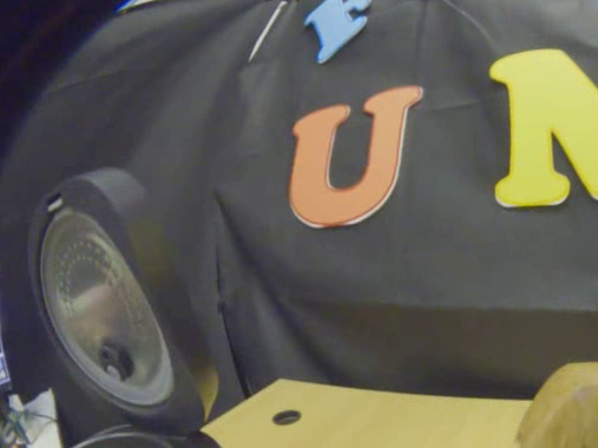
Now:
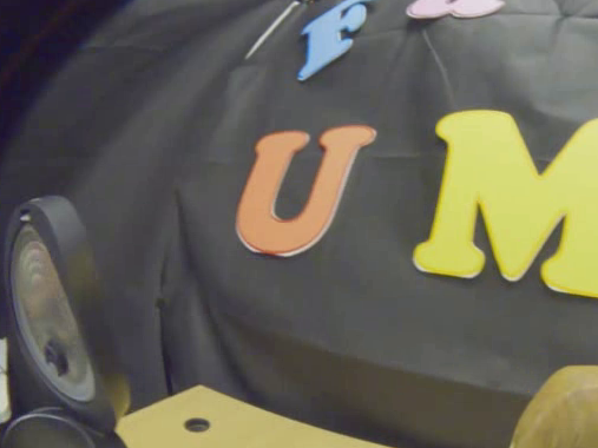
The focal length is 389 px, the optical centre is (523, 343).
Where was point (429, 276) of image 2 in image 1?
[515, 210]
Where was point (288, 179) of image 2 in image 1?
[338, 151]
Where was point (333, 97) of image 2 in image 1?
[363, 69]
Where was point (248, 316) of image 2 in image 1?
[324, 290]
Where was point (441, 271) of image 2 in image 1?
[527, 203]
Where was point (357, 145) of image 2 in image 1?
[406, 105]
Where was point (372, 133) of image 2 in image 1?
[418, 91]
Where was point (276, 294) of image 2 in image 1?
[352, 261]
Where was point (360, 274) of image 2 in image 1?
[442, 221]
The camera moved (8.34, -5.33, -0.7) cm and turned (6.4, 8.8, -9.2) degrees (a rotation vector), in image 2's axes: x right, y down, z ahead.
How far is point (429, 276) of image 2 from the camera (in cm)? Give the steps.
In image 1: (515, 210)
Lens distortion: too large to triangulate
Depth ≈ 59.5 cm
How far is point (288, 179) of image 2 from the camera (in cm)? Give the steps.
In image 1: (338, 151)
Lens distortion: too large to triangulate
Depth ≈ 63.1 cm
